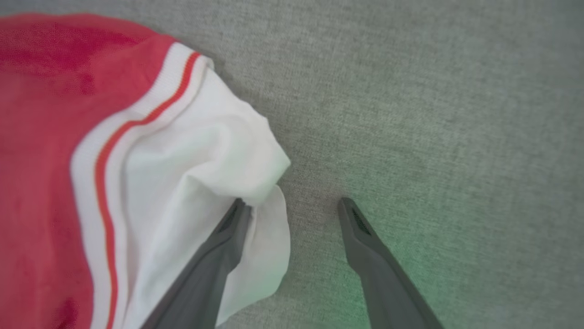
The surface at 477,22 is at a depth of 9.1 centimetres.
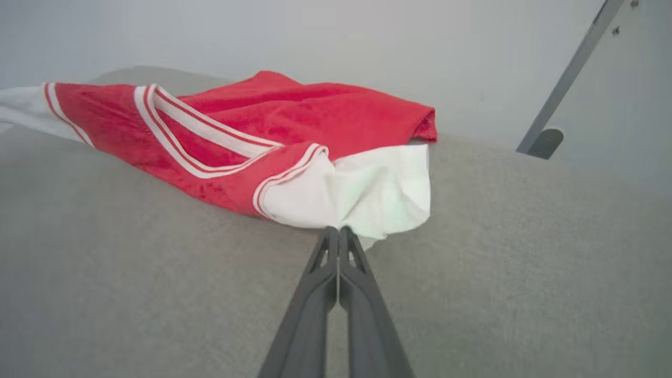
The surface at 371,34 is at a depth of 49.1 centimetres.
